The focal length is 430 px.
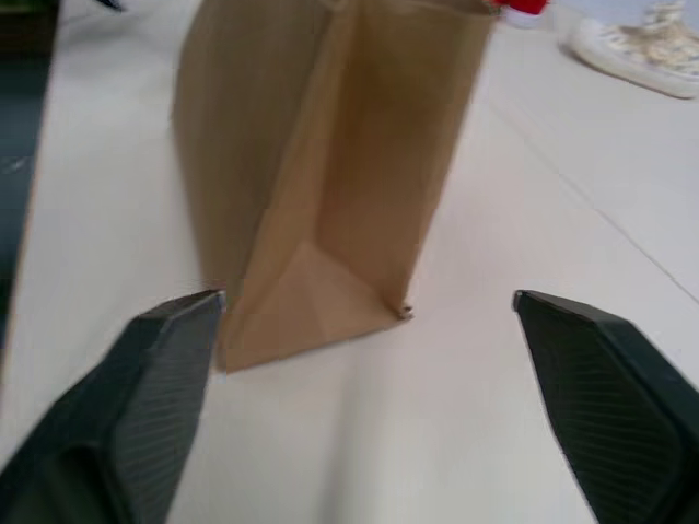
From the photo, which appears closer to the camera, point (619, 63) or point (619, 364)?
point (619, 364)

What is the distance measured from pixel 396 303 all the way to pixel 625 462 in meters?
0.14

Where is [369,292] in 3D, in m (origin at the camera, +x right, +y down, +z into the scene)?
(0.009, 0.015, 0.208)

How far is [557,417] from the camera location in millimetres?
84

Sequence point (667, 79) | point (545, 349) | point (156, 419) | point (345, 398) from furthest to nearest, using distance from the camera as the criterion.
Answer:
point (667, 79)
point (345, 398)
point (545, 349)
point (156, 419)

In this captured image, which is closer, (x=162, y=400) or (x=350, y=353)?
(x=162, y=400)

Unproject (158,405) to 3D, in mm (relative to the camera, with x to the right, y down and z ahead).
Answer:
(-29, 22, 64)

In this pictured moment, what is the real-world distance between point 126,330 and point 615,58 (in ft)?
2.28

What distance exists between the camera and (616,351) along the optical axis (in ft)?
0.22

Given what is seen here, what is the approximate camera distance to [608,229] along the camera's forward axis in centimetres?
32.6

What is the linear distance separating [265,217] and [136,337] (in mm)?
84

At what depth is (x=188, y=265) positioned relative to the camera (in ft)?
0.69

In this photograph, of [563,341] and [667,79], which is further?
[667,79]

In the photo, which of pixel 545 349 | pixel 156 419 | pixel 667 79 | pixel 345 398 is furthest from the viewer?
pixel 667 79

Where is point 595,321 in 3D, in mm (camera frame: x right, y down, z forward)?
(42, 10, 74)

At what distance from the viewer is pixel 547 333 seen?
89 mm

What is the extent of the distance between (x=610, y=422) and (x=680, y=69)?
2.241 feet

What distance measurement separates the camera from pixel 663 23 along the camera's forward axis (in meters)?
0.55

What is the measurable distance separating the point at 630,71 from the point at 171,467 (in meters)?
0.71

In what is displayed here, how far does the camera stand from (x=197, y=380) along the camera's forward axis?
83 mm

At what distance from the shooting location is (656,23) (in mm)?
553

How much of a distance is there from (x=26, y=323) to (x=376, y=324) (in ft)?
0.51

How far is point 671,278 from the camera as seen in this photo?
29.4cm
